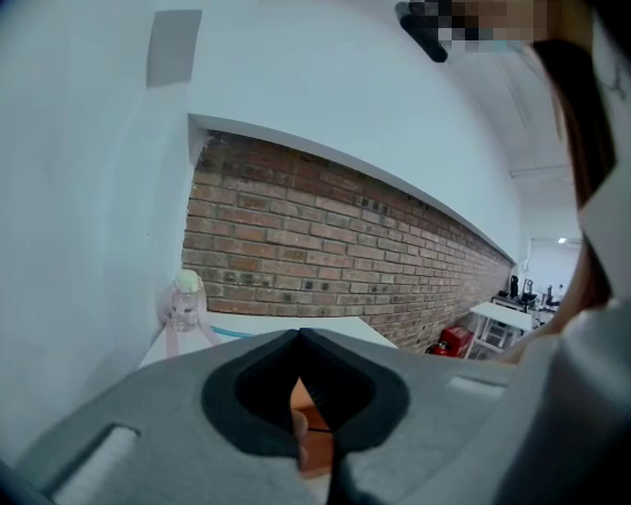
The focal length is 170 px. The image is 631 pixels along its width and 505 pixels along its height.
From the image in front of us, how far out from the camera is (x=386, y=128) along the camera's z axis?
610mm

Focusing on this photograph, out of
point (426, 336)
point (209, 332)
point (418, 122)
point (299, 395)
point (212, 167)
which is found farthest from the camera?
point (426, 336)

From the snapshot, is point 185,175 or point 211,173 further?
point 211,173

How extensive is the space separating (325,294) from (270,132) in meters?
0.674

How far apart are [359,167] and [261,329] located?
736mm

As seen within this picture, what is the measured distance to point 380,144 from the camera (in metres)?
0.605

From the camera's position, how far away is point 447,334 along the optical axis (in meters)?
1.312

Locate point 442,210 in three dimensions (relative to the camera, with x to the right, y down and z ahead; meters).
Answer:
(0.807, -0.261, 0.938)

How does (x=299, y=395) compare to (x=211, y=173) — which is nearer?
(x=299, y=395)

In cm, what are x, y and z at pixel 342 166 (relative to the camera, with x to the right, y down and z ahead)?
(12.5, -38.4, 71.1)

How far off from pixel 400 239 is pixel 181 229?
1.033 metres

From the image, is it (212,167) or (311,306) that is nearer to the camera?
(212,167)

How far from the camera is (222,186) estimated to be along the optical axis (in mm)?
536

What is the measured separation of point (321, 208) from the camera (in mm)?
696

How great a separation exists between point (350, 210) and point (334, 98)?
1.530 feet

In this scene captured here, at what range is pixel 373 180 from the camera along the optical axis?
0.785 metres

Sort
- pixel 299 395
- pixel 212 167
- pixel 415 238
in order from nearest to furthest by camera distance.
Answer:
pixel 299 395
pixel 212 167
pixel 415 238

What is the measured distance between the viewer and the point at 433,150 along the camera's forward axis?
756mm

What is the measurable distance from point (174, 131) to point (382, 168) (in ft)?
2.376

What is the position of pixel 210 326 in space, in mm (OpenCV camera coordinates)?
(-347, 249, 478)

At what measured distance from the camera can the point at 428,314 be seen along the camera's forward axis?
1148 mm

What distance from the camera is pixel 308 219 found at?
2.234ft

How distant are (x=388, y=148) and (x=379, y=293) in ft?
2.316
